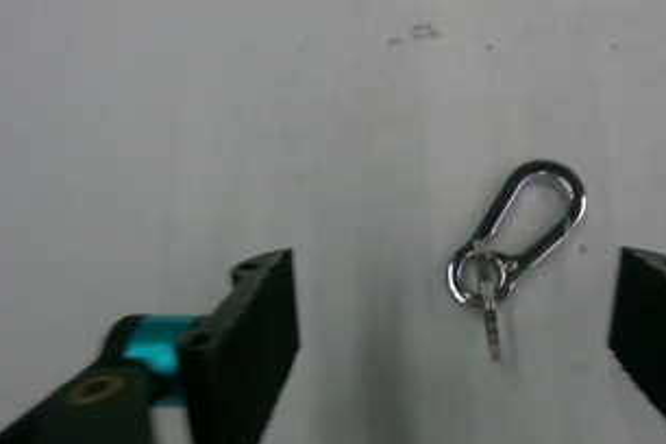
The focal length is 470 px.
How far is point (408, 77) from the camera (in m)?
0.146
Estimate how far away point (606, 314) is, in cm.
12.8
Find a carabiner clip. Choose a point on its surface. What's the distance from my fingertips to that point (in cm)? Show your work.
Where the fingertips would meet: at (441, 288), depth ≈ 11.2 cm
Carabiner clip: at (512, 266), depth ≈ 12.9 cm
Forward = object depth - fingertip depth = 12.9 - 11.2 = 1.7 cm
Right of the fingertips ≈ 2.1 cm
Down from the fingertips ≈ -0.5 cm
Straight-line distance = sqrt(forward^2 + right^2 + down^2) = sqrt(1.7^2 + 2.1^2 + (-0.5)^2) = 2.7 cm
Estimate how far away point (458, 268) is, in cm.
13.1
